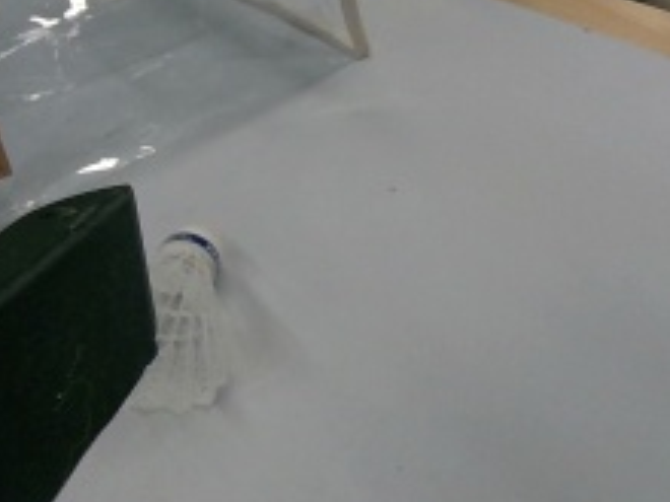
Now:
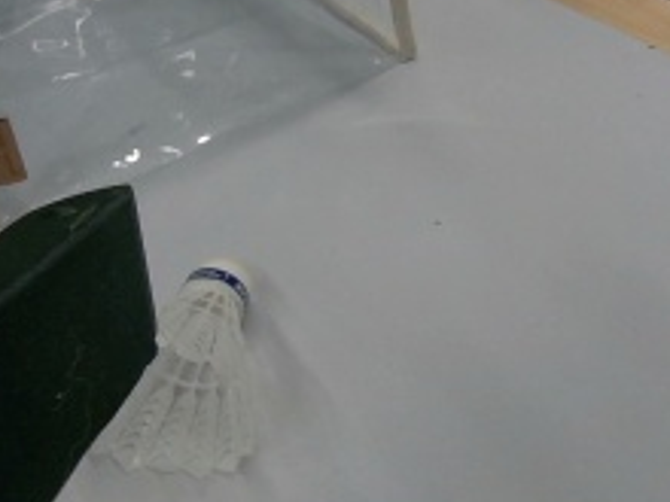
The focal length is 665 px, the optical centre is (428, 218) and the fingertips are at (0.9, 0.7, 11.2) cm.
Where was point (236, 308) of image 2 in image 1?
[208, 266]
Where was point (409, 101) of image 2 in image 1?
[365, 93]
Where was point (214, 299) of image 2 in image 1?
[187, 257]
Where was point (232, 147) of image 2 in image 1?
[203, 141]
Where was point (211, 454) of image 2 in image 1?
[190, 393]
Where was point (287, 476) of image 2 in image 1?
[260, 405]
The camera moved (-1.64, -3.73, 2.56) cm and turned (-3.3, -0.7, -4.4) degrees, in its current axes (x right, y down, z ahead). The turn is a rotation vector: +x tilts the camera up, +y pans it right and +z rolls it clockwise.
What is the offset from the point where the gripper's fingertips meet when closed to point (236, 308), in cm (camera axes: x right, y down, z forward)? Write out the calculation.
In image 1: (208, 266)
Lens distortion: small
With the camera's turn undone = (208, 266) rotated by (3.3, 0.7, 4.4) degrees = (216, 211)
Parallax in y = 211 - 308 = -97 px
Pixels from centre = 211 - 218 = -7 px
Depth = (focal length * move down - pixels from centre * move ahead) / parallax = (665 * (-3.73) - (-7) * 2.56) / (-97) = (-2480.45 - (-17.92)) / (-97) = -2462.53 / (-97) = 25.4 cm
Right of the camera = (x - centre x) * depth / focal length = (236 - 428) * 25.4 / 665 = -7.3 cm
Down from the camera = (y - centre y) * depth / focal length = (308 - 218) * 25.4 / 665 = 3.4 cm
Offset = (right, down, depth) - fingertips = (-7.3, 3.4, 25.4) - (0.9, 0.7, 11.2) = (-8.2, 2.7, 14.2) cm
Is that point where the fingertips would close? no
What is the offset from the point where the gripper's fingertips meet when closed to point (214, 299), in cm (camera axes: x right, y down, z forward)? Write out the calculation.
In image 1: (187, 257)
Lens distortion: small
With the camera's turn undone = (187, 257) rotated by (3.3, 0.7, 4.4) degrees = (196, 200)
Parallax in y = 200 - 299 = -99 px
Pixels from centre = 200 - 218 = -18 px
Depth = (focal length * move down - pixels from centre * move ahead) / parallax = (665 * (-3.73) - (-18) * 2.56) / (-99) = (-2480.45 - (-46.08)) / (-99) = -2434.37 / (-99) = 24.6 cm
Right of the camera = (x - centre x) * depth / focal length = (214 - 428) * 24.6 / 665 = -7.9 cm
Down from the camera = (y - centre y) * depth / focal length = (299 - 218) * 24.6 / 665 = 3.0 cm
Offset = (right, down, depth) - fingertips = (-7.9, 3.0, 24.6) - (0.9, 0.7, 11.2) = (-8.8, 2.3, 13.4) cm
Is that point where the fingertips would close? no
